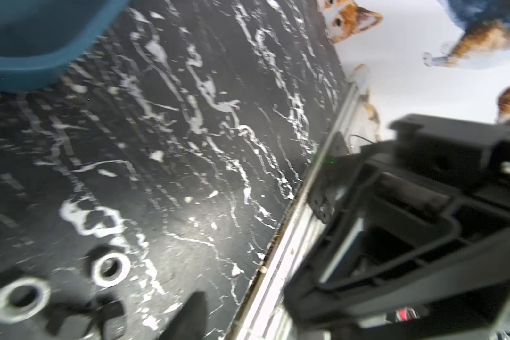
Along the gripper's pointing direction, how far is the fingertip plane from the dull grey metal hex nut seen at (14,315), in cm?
Roughly 2.2 centimetres ahead of the tips.
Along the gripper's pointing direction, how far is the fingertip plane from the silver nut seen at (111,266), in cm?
Roughly 6.3 centimetres ahead of the tips.
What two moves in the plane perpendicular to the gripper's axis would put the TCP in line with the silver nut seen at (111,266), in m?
Aligning the claw with the silver nut seen at (111,266) in the gripper's own frame takes 0.124 metres to the left and 0.047 metres down.
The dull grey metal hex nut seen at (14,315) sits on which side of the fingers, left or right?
Easy: left.
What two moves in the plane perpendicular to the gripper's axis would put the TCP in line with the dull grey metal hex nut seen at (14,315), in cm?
Go 15.8 centimetres to the left and 4.4 centimetres down.
